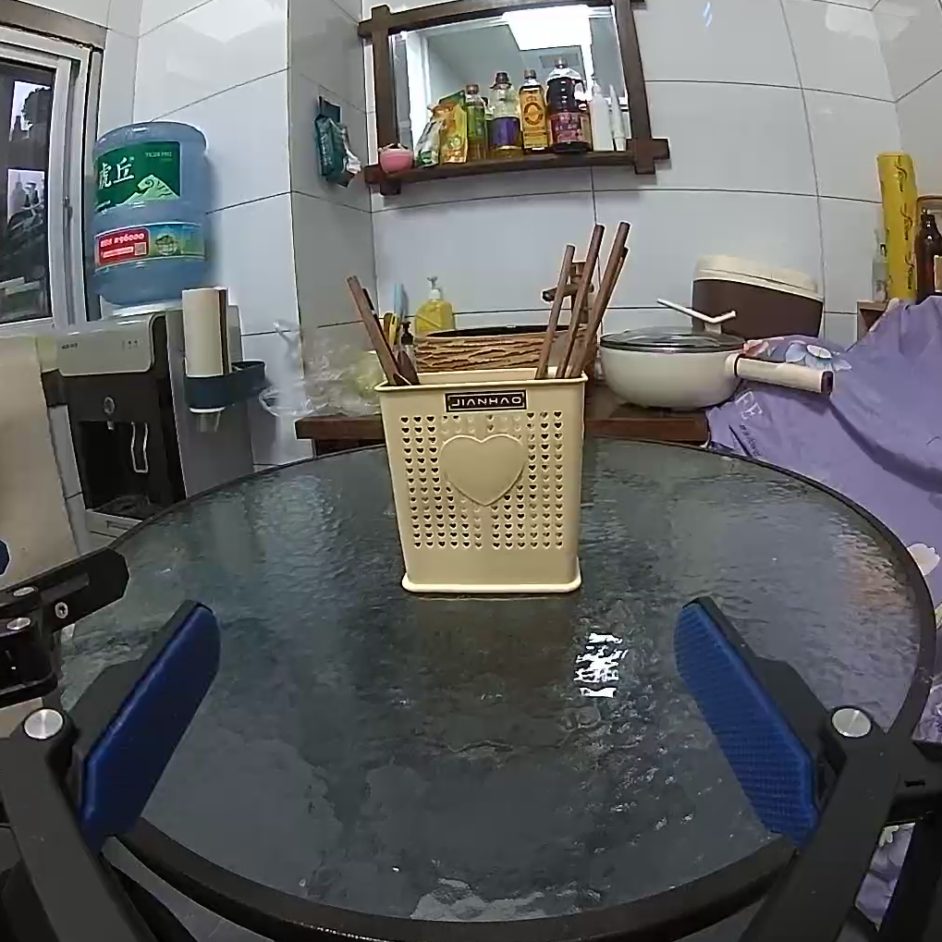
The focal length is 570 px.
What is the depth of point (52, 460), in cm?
103.0
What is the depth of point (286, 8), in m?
0.981
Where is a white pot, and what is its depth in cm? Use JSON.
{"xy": [668, 373], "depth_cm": 92.0}
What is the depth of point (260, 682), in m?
0.312
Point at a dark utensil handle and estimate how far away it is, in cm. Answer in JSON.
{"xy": [374, 330], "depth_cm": 41.5}
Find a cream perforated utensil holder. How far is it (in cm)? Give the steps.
Location: (493, 480)
Endpoints: (393, 484), (580, 478)
Size in pixels = √((580 - 393)² + (484 - 478)²) = 187 px
Actual size ≈ 12.9 cm
Distance from the camera = focal length · actual size / size in pixels = 570 · 12.9 / 187 = 39.3 cm
